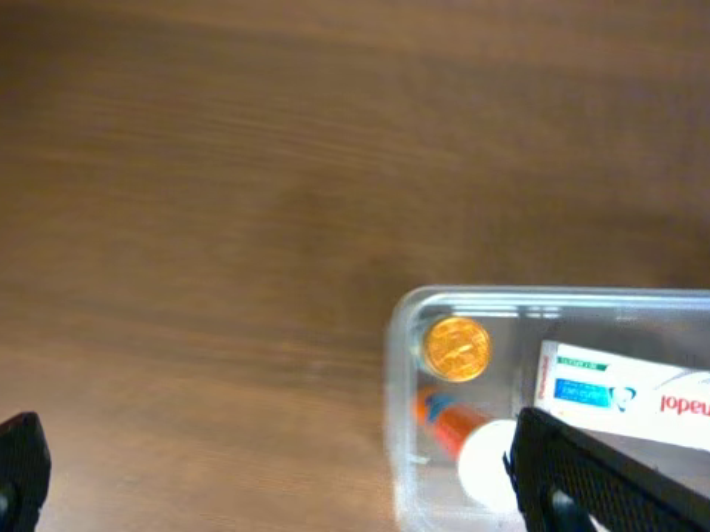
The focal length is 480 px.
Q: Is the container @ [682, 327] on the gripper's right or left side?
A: right
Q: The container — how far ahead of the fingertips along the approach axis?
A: 224 mm
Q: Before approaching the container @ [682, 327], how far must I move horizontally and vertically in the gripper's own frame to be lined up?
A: 293 mm right and 121 mm down
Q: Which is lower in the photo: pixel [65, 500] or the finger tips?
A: pixel [65, 500]
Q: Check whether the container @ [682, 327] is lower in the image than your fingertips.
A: no
